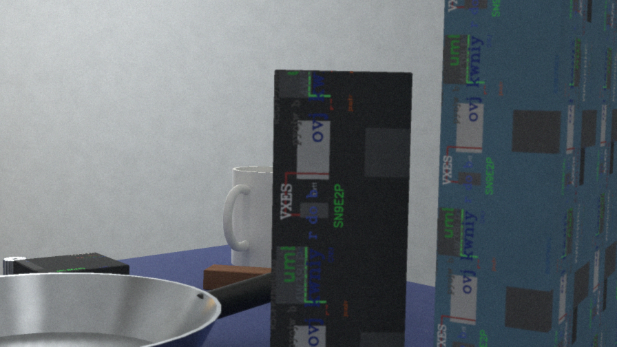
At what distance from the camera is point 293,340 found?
1.587 feet

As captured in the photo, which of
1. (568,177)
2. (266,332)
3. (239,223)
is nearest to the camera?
(568,177)

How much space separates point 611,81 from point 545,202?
0.144 meters

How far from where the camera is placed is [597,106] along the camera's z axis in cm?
48.6

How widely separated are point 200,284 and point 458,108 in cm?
51.1

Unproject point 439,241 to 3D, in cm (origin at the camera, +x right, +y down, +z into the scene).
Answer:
(6.5, 3.3, 43.7)

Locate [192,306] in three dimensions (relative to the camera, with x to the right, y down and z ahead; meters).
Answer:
(-0.085, 0.098, 0.652)

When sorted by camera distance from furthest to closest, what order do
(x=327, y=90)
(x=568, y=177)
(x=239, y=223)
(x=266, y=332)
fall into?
(x=239, y=223) → (x=266, y=332) → (x=327, y=90) → (x=568, y=177)

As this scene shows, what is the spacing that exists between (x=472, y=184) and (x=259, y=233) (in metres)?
0.553

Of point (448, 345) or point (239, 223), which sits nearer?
point (448, 345)

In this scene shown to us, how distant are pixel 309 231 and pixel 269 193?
1.572 feet

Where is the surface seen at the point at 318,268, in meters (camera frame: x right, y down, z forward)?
(0.005, 0.051, 0.481)

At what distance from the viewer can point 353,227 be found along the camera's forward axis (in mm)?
479

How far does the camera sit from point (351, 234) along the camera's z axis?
48.0cm

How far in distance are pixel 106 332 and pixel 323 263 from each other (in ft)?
0.895

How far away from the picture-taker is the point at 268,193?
0.956 metres

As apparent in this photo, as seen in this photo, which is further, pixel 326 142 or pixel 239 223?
pixel 239 223

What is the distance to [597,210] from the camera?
50.4 centimetres

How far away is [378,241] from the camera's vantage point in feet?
1.576

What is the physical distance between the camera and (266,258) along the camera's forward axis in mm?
962

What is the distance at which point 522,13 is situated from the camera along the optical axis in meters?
0.410

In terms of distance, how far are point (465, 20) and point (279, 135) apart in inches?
4.55
